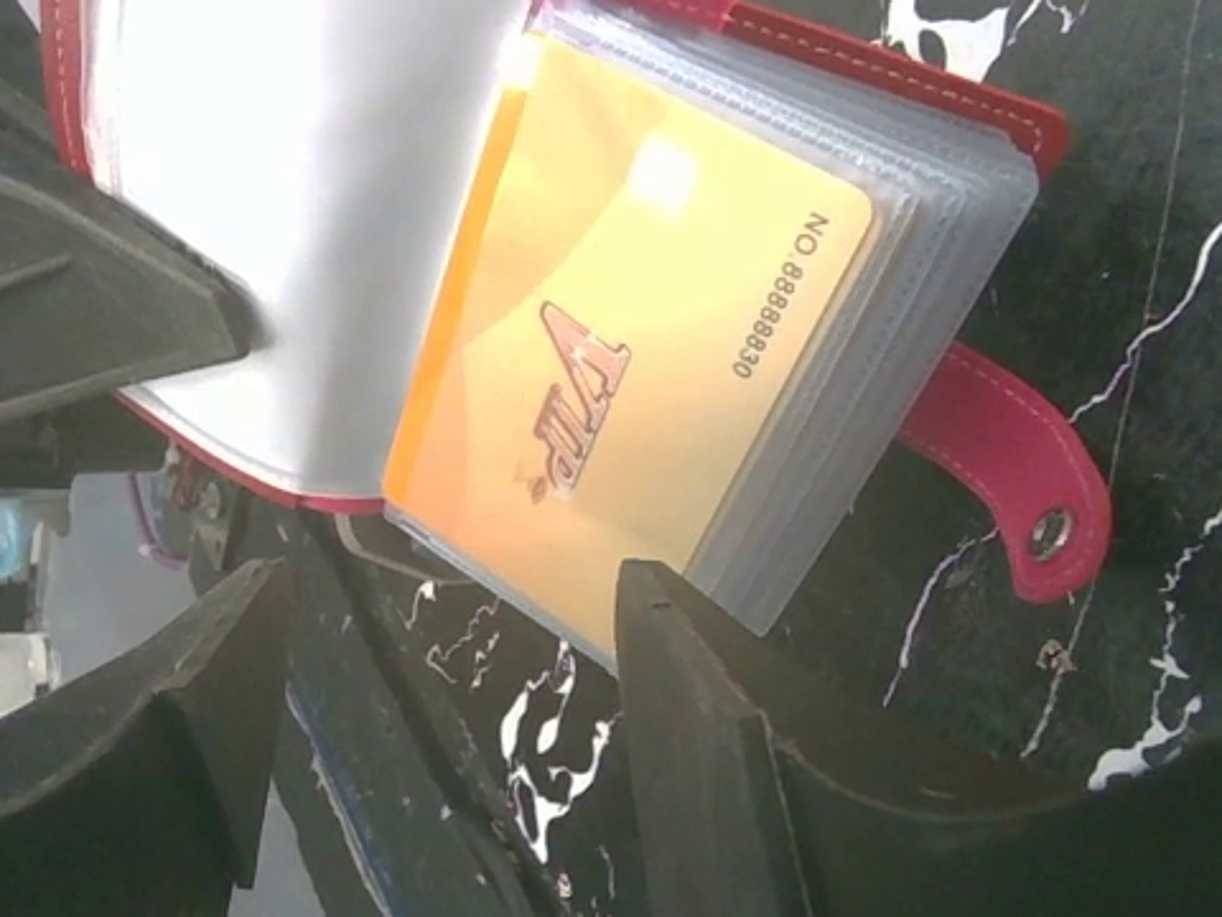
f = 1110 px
If the orange-gold credit card were picked up and set down at the red cover at x=983, y=429, it would have traveled across the image to the right.
Vertical direction in the photo, the orange-gold credit card to the red cover at x=983, y=429: down.
